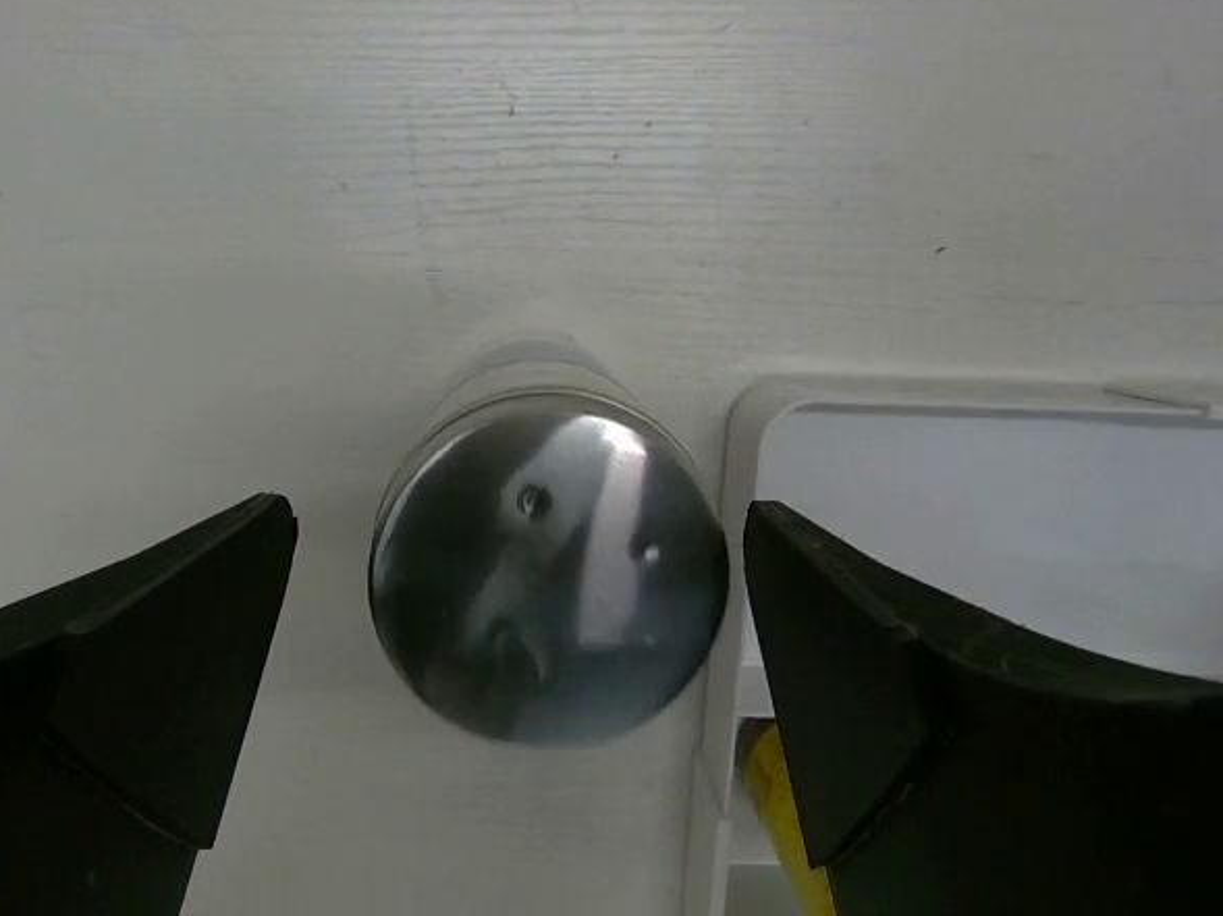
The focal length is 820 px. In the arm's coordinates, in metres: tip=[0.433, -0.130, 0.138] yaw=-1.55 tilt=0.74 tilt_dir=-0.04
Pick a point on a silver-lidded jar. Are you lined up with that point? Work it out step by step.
Silver-lidded jar: pixel (551, 574)
Where the gripper would land if lowered straight down: (513, 517)
Offset right in the image ≈ 0.005 m
Offset up in the image ≈ -0.002 m
Image right, in the arm's axes = (cos(yaw), sin(yaw)) = (cos(-1.55), sin(-1.55)) = (0.021, -1.000)
Image up, in the arm's axes = (-sin(yaw), cos(yaw)) = (1.000, 0.021)
Move = offset right × image right + offset up × image up = 0.005 × (0.021, -1.000) + (-0.002) × (1.000, 0.021) = (-0.002, -0.005) m
New position = tip + move = (0.433, -0.130) + (-0.002, -0.005) = (0.431, -0.135) m
Distance to move = √((-0.002)² + (-0.005)²) = 0.005 m
Lined up (within 0.02 m)? 0.005 < 0.02, so yes
